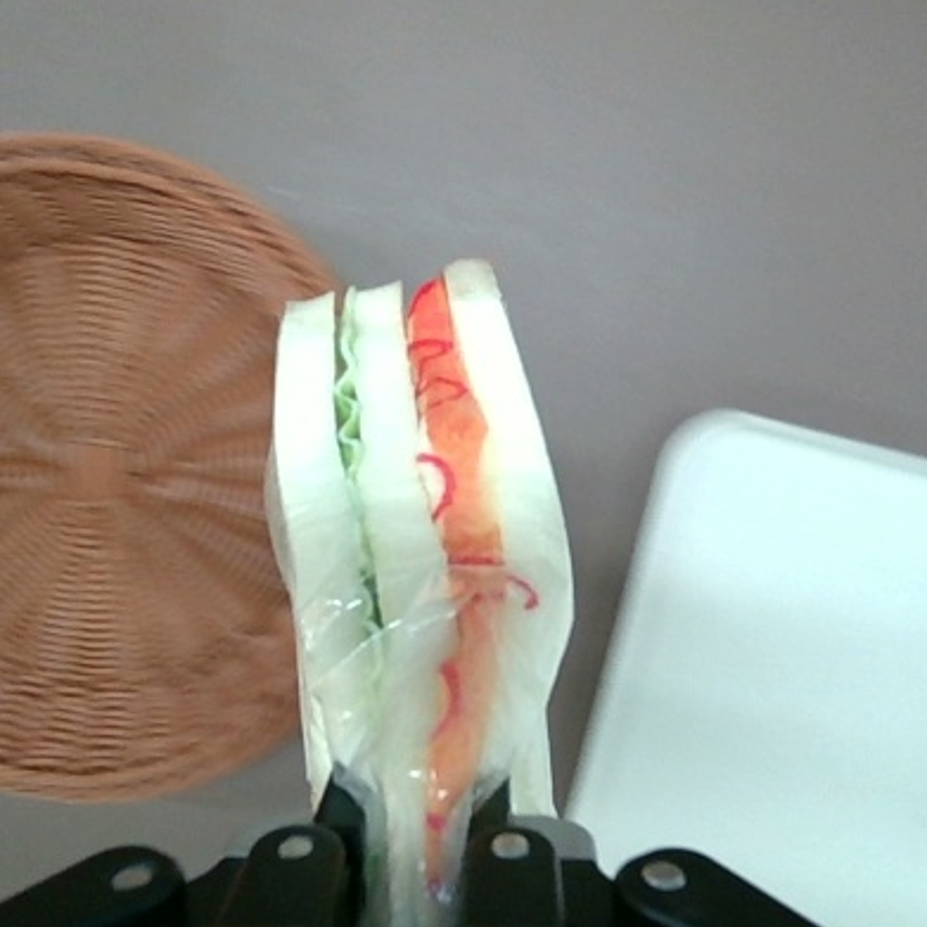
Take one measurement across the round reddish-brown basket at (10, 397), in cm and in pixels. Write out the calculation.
Actual span ≈ 28.6 cm
Edge pixels: (3, 788), (59, 136)
Apparent span = √((59 - 3)² + (788 - 136)²) = 654 px
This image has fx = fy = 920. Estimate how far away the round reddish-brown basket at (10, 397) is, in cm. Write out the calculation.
Distance from the camera = focal length × actual span / apparent span = 920 × 28.6 / 654 = 40.2 cm
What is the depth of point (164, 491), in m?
0.440
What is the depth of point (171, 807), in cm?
46.9
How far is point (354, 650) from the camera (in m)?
0.145
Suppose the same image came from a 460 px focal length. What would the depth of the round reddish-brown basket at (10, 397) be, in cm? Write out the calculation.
Distance from the camera = focal length × actual span / apparent span = 460 × 28.6 / 654 = 20.1 cm
